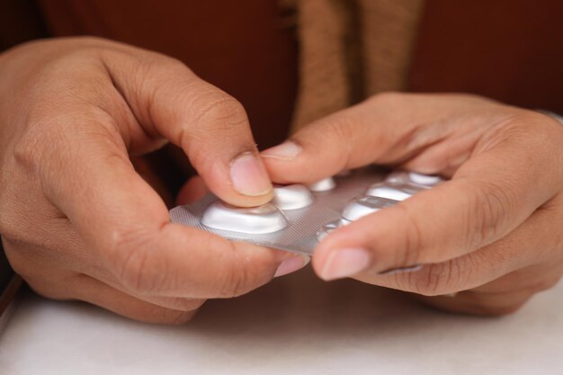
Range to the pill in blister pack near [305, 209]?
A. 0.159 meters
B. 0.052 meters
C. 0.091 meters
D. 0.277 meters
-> D.
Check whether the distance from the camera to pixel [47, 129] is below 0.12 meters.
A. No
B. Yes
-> A.
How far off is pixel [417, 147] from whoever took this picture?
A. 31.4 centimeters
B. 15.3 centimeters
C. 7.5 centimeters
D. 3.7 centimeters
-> A.
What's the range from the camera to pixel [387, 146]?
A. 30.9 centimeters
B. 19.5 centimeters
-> A.
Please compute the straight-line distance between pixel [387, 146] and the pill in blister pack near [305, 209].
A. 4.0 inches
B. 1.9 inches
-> B.
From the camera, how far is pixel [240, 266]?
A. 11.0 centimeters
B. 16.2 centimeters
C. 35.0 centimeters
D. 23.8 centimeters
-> D.
